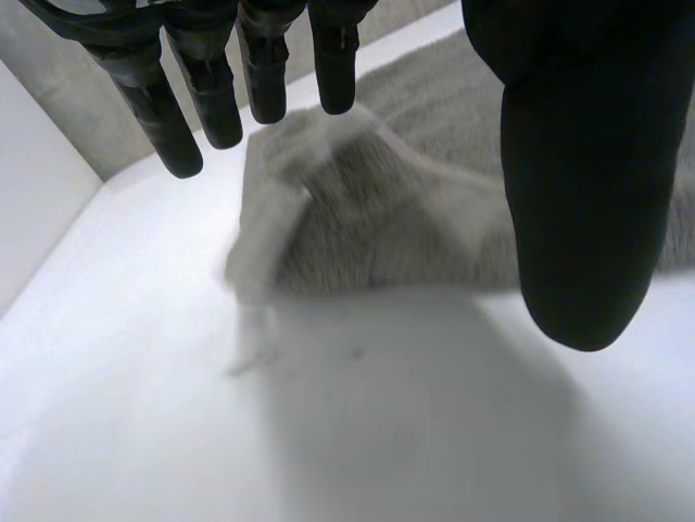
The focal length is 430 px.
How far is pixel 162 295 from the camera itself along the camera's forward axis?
27.5cm

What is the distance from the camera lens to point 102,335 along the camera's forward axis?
26.7 cm

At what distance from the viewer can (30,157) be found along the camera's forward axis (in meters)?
0.535

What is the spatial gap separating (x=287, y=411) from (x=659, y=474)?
4.43 inches

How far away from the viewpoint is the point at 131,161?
67.9 centimetres

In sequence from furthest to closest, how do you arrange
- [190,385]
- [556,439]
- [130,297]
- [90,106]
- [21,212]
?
[90,106] → [21,212] → [130,297] → [190,385] → [556,439]

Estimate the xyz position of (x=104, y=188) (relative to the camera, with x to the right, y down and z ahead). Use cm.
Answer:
(-36.4, -11.3, 63.1)

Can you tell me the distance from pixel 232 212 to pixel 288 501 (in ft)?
0.812

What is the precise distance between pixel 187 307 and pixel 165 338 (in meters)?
0.024

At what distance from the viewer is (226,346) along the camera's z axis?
7.96 inches

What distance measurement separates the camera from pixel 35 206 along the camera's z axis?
501mm

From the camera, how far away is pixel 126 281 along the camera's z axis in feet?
1.051

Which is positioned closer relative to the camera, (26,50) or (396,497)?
(396,497)

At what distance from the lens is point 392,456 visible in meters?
0.130

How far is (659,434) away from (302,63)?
662 mm

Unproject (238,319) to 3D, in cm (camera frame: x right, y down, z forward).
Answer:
(-5.6, 2.8, 21.6)

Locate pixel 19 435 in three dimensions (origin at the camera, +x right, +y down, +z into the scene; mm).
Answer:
(-168, 87, 215)

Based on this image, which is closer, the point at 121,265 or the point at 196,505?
the point at 196,505

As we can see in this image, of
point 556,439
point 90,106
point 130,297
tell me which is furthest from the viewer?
point 90,106

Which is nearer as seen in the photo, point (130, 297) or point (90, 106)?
point (130, 297)

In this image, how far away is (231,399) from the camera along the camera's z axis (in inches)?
6.80

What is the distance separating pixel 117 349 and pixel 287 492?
0.523ft

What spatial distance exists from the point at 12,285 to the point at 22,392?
0.221 metres
